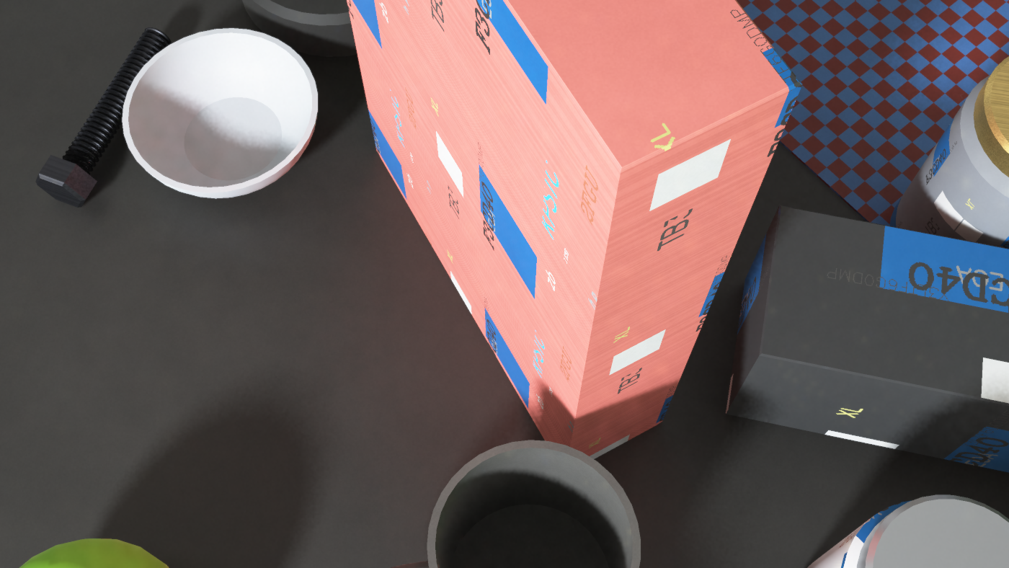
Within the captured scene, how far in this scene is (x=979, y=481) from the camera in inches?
20.18

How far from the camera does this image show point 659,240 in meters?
0.317

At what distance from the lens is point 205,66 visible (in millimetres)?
588

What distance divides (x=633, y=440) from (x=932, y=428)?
130mm

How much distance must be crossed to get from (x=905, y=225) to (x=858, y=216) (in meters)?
0.038

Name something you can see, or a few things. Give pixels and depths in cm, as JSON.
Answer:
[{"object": "bowl", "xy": [220, 112], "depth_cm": 59.1}, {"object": "box", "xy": [578, 180], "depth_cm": 29.8}]

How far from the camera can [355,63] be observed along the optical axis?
0.609m

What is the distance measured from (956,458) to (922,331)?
86mm

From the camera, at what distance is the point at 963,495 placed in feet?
1.673

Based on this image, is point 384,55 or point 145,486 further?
point 145,486

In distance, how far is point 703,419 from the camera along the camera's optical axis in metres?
0.525

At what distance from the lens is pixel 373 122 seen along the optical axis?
55.3cm

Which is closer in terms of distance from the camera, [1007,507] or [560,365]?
[560,365]

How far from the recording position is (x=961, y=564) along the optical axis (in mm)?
383

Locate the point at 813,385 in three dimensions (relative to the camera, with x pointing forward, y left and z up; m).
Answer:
(0.471, -0.129, -0.043)

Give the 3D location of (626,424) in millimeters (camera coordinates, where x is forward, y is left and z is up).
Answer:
(490, -53, -61)

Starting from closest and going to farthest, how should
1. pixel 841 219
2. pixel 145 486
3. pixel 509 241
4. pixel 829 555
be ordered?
1. pixel 509 241
2. pixel 829 555
3. pixel 841 219
4. pixel 145 486

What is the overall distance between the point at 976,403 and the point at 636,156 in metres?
0.255
